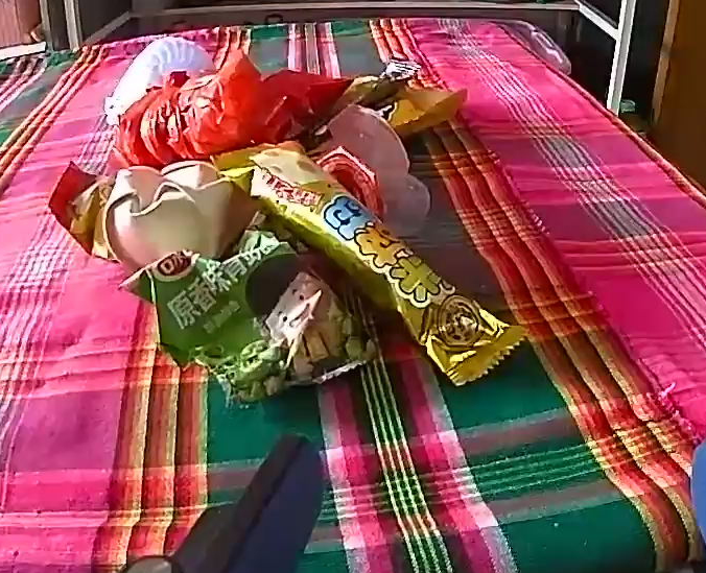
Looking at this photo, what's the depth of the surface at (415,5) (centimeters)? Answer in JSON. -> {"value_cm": 123.1}
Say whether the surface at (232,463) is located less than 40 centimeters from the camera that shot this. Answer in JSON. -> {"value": true}
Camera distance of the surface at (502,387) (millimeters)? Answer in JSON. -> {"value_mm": 202}
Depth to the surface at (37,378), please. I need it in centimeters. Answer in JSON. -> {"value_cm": 21.9}
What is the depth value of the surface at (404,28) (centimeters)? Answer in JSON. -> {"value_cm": 55.9}
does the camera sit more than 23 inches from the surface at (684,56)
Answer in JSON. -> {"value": true}
